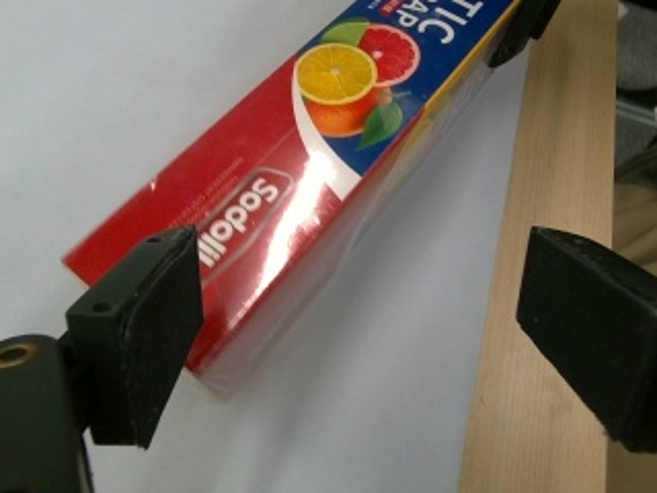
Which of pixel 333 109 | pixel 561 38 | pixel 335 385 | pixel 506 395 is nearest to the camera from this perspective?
pixel 333 109

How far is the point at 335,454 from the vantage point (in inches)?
7.35

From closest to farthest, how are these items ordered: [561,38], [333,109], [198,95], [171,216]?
[171,216] → [333,109] → [198,95] → [561,38]

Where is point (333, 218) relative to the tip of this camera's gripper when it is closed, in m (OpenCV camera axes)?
(-0.005, -0.011, 0.027)

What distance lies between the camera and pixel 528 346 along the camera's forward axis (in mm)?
232

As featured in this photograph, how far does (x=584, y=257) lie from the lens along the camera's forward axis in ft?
0.268

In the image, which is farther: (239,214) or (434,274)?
(434,274)

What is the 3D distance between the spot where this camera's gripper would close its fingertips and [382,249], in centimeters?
11.9

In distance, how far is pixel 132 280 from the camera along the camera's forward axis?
7.4 centimetres

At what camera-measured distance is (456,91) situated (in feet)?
0.631

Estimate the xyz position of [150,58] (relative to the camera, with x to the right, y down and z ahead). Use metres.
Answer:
(-0.107, -0.113, 0.265)

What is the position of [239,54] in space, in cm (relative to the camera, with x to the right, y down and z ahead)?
(-5.5, -11.9, 27.4)

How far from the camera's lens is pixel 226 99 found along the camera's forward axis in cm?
25.7

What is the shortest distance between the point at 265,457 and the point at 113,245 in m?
0.109

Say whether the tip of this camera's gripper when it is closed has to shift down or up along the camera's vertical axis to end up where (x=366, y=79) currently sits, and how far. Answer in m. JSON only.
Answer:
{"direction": "up", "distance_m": 0.065}

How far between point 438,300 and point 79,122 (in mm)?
213

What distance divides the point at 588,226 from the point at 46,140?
31.3 cm

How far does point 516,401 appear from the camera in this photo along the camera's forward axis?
22.0 centimetres

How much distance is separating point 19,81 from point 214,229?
0.658 feet

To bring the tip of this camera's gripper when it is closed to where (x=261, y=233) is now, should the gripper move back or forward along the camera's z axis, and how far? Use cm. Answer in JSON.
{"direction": "forward", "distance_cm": 2.2}

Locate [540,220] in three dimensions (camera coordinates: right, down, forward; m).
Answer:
(0.127, -0.015, 0.269)

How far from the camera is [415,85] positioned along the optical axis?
6.61 inches

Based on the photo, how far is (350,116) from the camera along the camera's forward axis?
16.1 cm

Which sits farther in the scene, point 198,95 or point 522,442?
point 198,95

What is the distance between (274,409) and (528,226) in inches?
7.07

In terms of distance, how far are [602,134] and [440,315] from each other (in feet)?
0.641
